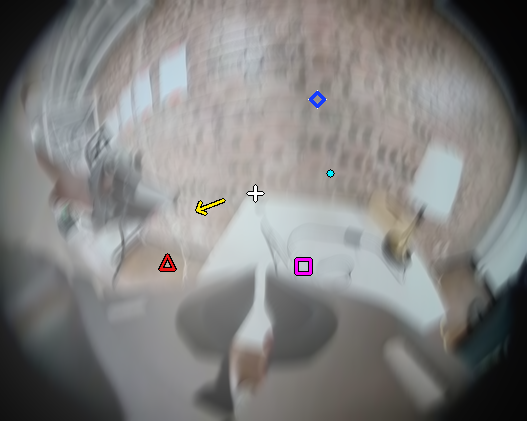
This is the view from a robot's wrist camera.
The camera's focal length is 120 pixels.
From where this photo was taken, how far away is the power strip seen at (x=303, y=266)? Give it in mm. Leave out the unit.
287
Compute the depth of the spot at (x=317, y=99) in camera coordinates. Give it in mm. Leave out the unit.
379
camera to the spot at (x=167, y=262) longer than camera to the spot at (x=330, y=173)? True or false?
True
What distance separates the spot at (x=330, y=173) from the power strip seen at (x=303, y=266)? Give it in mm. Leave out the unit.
454
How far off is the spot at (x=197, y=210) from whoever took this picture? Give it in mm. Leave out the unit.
849
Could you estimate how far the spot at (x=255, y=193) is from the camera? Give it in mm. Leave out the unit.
678
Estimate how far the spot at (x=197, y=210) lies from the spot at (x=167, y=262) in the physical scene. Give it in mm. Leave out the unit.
871
